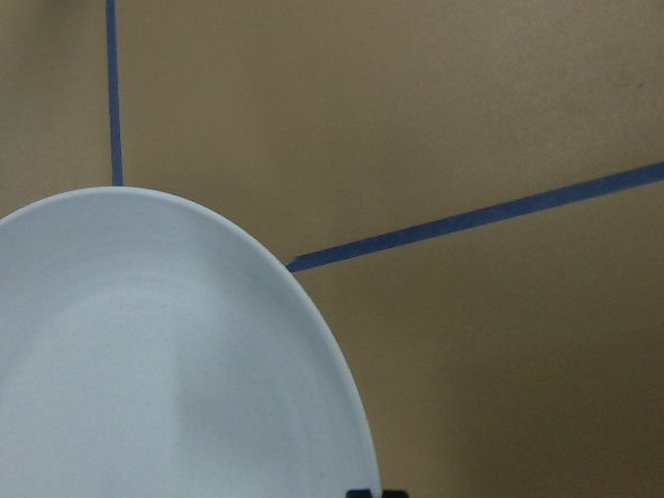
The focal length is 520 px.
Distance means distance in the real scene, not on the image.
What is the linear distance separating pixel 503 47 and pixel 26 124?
0.41 meters

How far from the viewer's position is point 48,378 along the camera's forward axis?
0.661 ft

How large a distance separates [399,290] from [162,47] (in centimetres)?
29.0

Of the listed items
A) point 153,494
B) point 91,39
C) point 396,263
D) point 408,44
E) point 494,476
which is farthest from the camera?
point 91,39

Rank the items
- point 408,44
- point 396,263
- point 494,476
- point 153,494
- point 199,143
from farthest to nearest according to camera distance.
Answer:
point 199,143 > point 408,44 > point 396,263 > point 494,476 > point 153,494

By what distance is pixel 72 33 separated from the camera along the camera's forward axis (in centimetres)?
47.6

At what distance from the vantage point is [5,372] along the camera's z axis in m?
0.20

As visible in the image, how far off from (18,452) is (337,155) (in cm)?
24.2

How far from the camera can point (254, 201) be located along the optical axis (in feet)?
1.20

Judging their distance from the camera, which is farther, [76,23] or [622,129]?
[76,23]

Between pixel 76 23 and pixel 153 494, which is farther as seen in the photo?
pixel 76 23

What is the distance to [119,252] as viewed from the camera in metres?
0.19

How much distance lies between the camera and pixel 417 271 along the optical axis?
0.32m

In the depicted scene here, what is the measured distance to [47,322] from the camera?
0.668ft

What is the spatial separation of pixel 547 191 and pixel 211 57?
27.4 cm

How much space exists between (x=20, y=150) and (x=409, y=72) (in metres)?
0.35

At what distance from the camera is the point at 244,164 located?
37.7 cm

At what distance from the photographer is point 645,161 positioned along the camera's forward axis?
28.3cm

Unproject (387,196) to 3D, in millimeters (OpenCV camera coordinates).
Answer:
(35, -34, 333)

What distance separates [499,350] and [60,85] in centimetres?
43.2

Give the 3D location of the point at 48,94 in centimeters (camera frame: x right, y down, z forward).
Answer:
(-25.7, -14.0, 46.9)

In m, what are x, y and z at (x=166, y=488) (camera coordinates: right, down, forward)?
(-0.058, 0.084, 0.183)

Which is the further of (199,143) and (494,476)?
(199,143)
